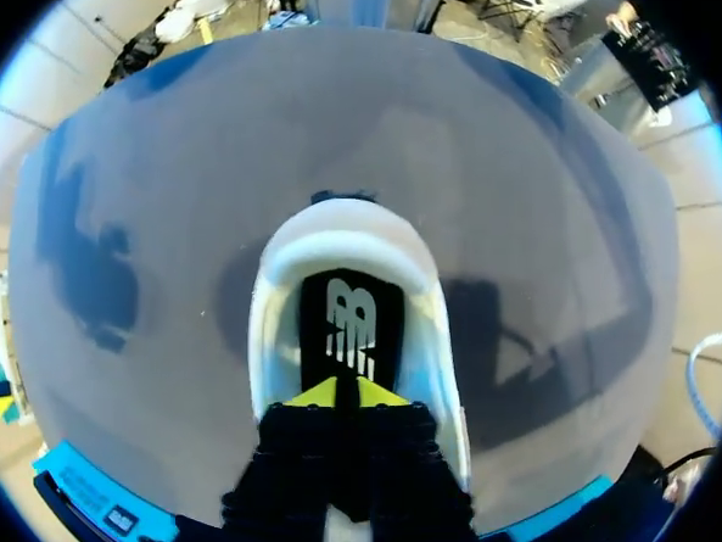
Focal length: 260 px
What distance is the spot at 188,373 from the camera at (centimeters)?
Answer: Roughly 17.3 cm
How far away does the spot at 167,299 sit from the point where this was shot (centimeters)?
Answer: Roughly 17.2 cm
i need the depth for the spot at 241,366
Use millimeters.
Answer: Roughly 176 mm
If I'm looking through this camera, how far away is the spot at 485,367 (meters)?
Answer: Roughly 0.188 m
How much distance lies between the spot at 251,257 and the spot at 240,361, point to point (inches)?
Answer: Roughly 3.2 in
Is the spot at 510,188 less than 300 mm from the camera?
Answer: Yes
